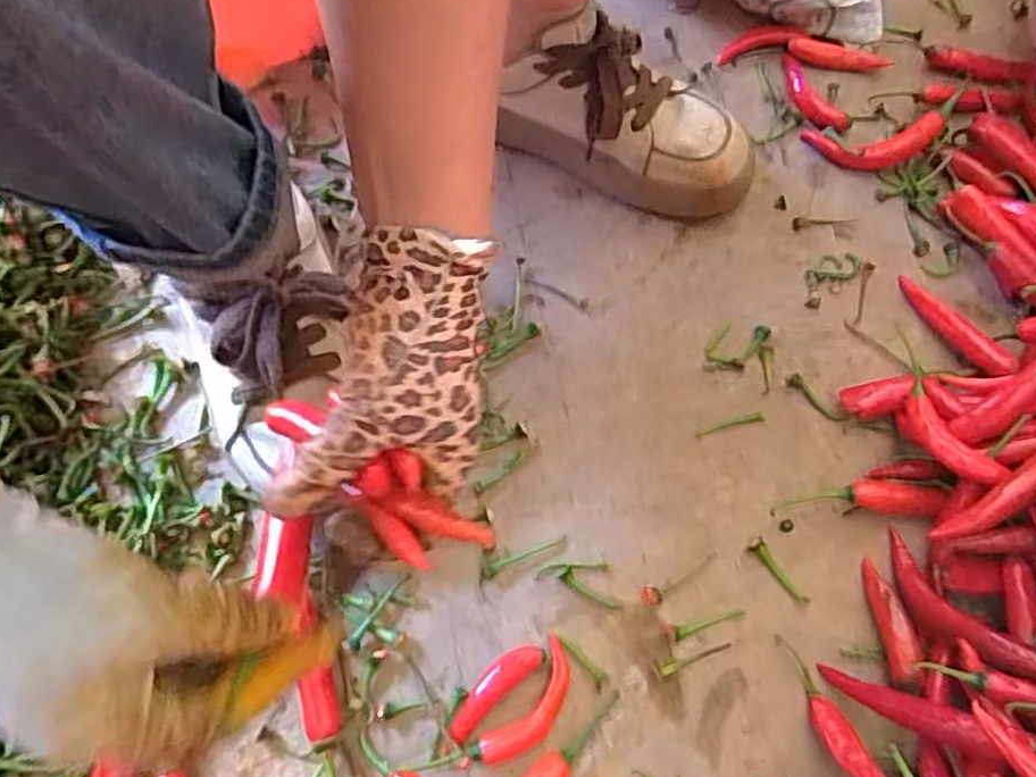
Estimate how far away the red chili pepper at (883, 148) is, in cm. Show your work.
Opposite edges: (800, 137), (962, 95)
Actual span ~ 12.9 cm
Span in pixels = sqrt((962 - 800)**2 + (137 - 95)**2) = 167 px
Focal length ~ 760 px
Depth = focal length * actual span / span in pixels = 760 * 12.9 / 167 = 58.7 cm
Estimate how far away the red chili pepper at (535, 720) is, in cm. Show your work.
Opposite edges: (564, 647), (483, 764)
Actual span ~ 7.9 cm
Span in pixels = sqrt((564 - 483)**2 + (764 - 647)**2) = 142 px
Depth = focal length * actual span / span in pixels = 760 * 7.9 / 142 = 42.3 cm
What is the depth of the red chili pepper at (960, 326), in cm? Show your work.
Opposite edges: (897, 280), (1014, 371)
Actual span ~ 10.3 cm
Span in pixels = sqrt((1014 - 897)**2 + (371 - 280)**2) = 148 px
Depth = focal length * actual span / span in pixels = 760 * 10.3 / 148 = 52.9 cm
